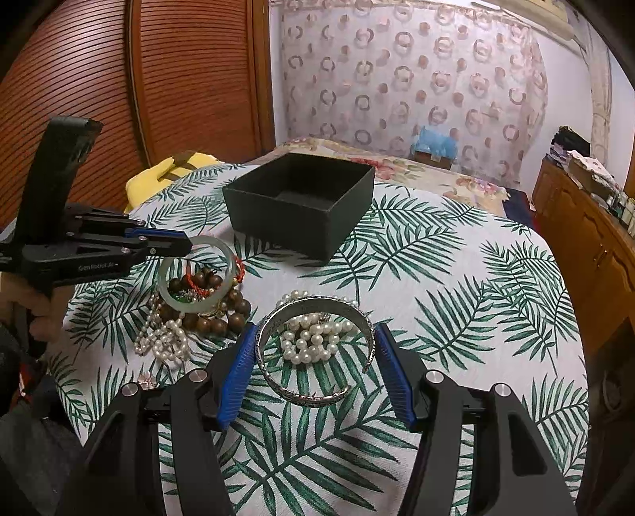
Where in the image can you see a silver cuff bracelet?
[313,401]

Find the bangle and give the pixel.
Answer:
(230, 266)

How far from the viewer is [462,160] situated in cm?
161.1

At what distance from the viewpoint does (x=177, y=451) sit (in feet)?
0.135

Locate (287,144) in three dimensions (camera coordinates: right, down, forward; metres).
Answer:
(-0.175, -0.744, 1.339)

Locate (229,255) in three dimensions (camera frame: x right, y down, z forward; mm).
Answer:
(-73, -11, 197)

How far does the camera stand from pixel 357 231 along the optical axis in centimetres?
26.8

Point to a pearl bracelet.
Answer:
[313,341]

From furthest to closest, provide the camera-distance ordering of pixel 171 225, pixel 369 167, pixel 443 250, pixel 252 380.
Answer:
1. pixel 171 225
2. pixel 369 167
3. pixel 443 250
4. pixel 252 380

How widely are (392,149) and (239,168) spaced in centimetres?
184.4

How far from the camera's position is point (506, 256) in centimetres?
23.2

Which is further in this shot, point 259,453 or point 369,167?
point 369,167

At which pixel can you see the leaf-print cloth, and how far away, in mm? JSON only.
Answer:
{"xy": [456, 318], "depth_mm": 179}

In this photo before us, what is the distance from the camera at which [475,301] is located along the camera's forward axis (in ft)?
0.620

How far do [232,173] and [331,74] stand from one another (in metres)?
1.919

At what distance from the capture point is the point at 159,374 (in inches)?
5.79

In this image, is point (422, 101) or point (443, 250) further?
point (422, 101)

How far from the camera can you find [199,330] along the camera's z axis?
0.169 metres

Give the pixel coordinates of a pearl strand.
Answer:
(162, 341)

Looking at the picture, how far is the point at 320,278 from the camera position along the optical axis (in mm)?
218

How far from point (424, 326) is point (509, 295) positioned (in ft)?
0.370

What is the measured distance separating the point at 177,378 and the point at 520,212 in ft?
4.460
